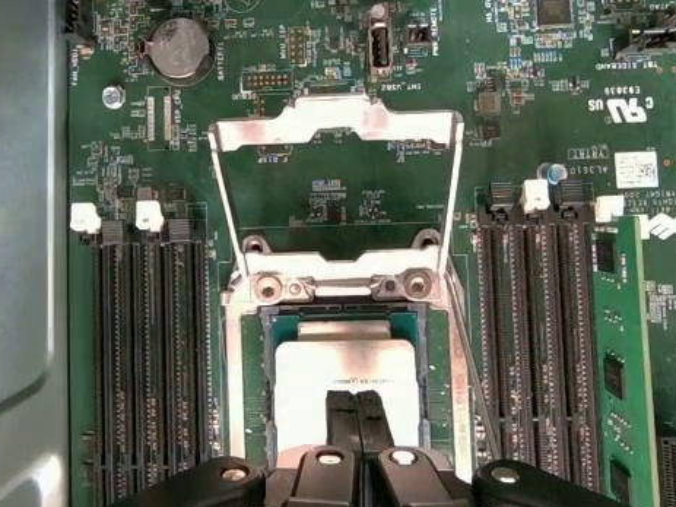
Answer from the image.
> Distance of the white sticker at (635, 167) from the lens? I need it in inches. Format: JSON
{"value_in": 7.2}
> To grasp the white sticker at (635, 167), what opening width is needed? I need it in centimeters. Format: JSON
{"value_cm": 1.3}
